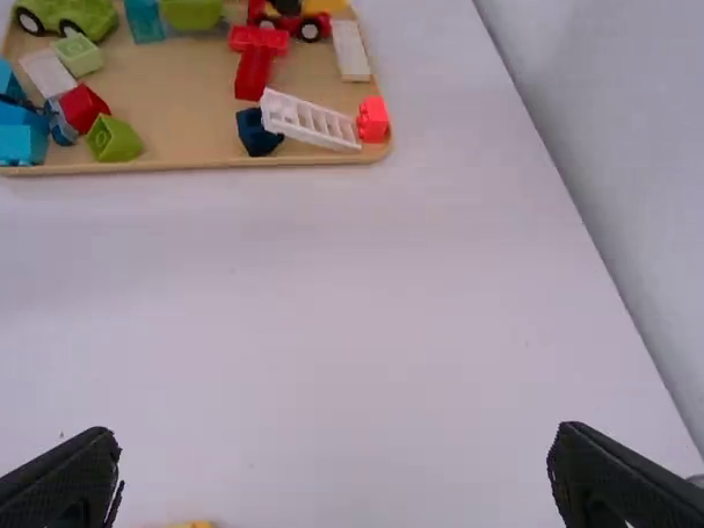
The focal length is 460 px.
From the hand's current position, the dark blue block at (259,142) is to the left.
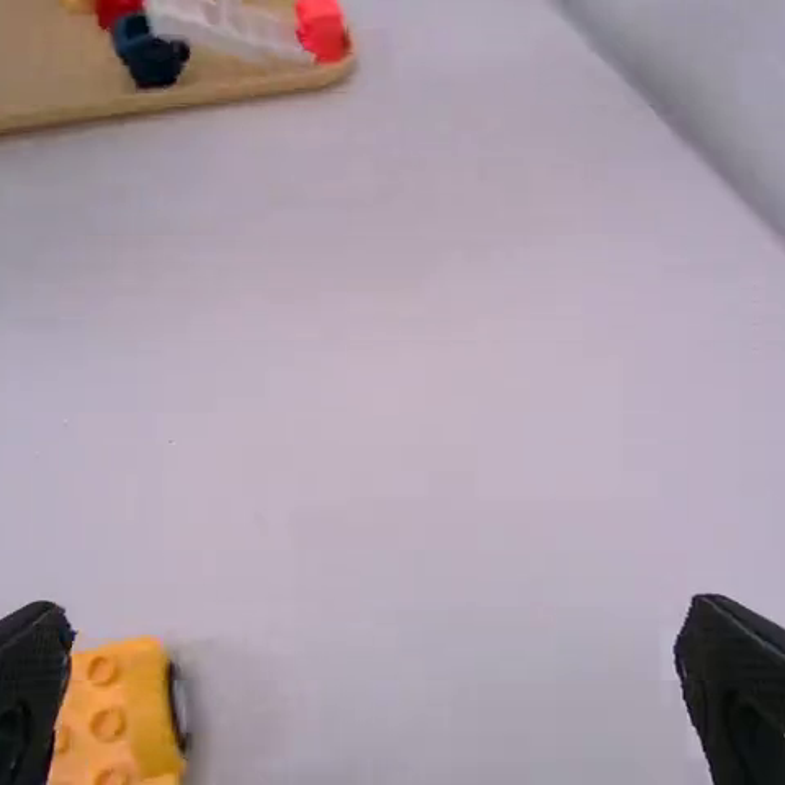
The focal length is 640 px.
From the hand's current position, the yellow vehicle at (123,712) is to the left.
